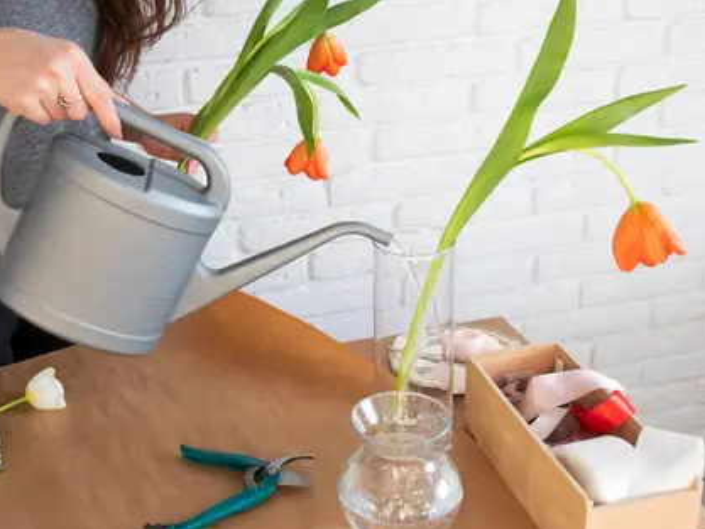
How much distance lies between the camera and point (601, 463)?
703mm

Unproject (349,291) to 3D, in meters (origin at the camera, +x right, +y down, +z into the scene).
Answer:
(0.00, 0.04, 1.43)

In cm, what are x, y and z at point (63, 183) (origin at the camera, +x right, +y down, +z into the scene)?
(-17, -5, 63)

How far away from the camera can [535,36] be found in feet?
4.48

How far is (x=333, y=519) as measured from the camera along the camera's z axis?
764 millimetres

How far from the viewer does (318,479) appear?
809 mm

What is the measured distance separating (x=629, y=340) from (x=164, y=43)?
85 cm

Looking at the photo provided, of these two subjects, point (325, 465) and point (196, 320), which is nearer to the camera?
point (325, 465)

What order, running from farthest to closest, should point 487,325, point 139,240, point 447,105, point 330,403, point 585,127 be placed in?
point 447,105 → point 487,325 → point 330,403 → point 585,127 → point 139,240

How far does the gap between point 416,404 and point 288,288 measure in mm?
623

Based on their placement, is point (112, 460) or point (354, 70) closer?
point (112, 460)

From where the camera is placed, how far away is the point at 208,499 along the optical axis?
785 mm

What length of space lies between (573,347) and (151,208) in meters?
1.09

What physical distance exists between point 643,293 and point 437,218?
1.25ft

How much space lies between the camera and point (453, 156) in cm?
140

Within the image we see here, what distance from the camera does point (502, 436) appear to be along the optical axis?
806 millimetres

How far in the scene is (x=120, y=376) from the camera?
3.10 feet

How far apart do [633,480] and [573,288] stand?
0.88 metres

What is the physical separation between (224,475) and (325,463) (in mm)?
80

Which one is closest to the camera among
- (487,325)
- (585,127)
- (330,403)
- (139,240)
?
(139,240)

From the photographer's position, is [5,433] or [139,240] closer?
[139,240]

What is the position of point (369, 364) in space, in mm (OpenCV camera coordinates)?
(16, 93, 984)

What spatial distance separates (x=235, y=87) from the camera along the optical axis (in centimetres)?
84
